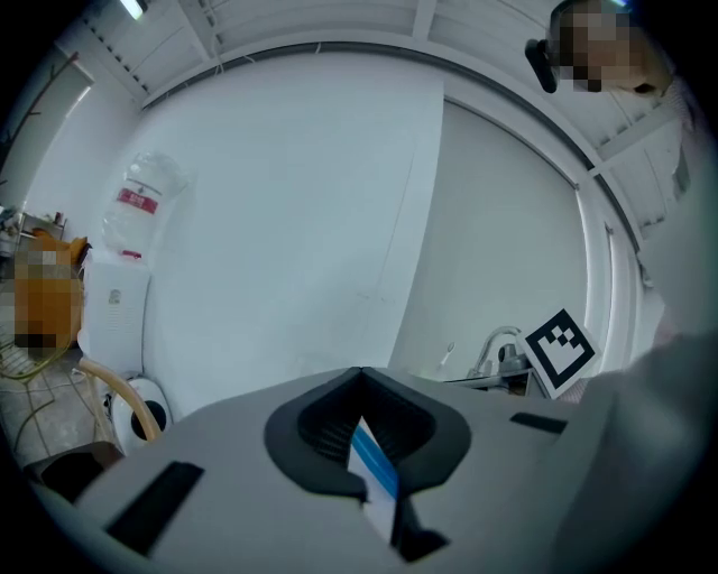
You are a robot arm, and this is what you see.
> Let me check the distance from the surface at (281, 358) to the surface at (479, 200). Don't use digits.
One hundred nine centimetres.
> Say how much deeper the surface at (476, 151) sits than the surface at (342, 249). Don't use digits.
Twenty-two centimetres.
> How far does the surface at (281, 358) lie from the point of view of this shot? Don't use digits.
Forty-seven centimetres.
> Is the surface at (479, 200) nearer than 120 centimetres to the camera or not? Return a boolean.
True
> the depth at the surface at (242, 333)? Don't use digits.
Forty-seven centimetres.
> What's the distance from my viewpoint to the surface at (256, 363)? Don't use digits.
Forty-seven centimetres.
